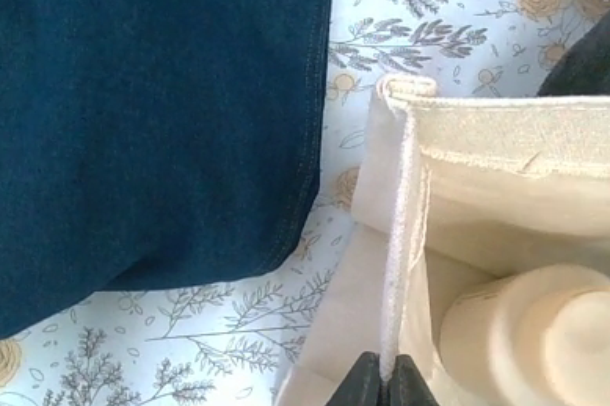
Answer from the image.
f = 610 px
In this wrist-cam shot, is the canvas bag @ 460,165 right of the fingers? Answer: Yes.
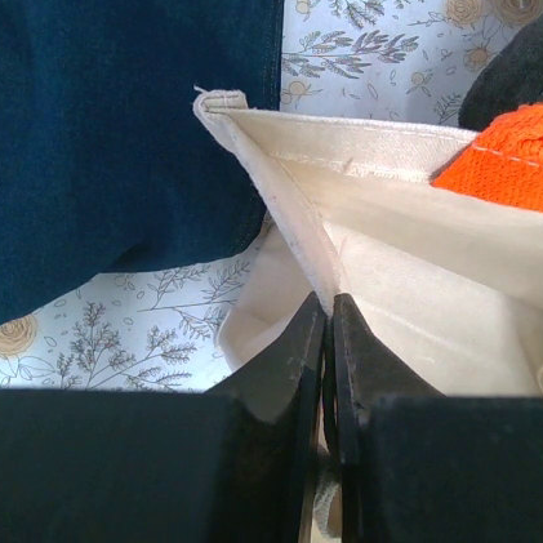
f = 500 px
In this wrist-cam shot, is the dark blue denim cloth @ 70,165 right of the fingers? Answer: No.
